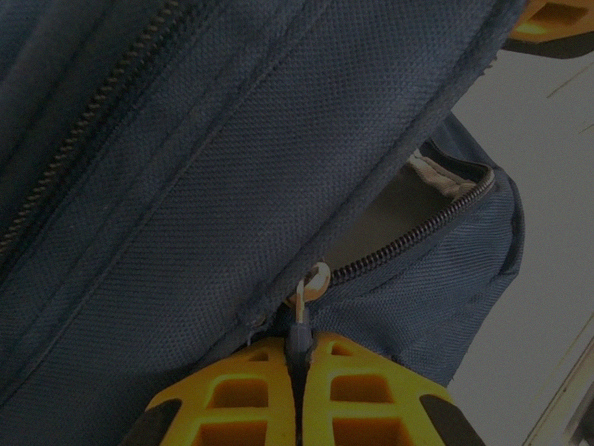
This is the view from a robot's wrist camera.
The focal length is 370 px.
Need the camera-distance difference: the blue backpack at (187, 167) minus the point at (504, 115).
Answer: -38.3 centimeters.
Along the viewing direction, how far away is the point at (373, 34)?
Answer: 6.6 centimeters.
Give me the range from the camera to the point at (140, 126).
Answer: 6.9 centimeters.
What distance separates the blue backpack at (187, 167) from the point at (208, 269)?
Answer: 2.0 centimeters.
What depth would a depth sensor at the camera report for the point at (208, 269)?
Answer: 7.2 centimeters.
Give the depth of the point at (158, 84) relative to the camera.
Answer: 6.7 centimeters.
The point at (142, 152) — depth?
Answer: 6.9 centimeters.
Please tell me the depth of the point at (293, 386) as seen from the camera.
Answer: 7.0 centimeters.
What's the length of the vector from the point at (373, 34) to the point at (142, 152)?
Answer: 4.8 centimeters.
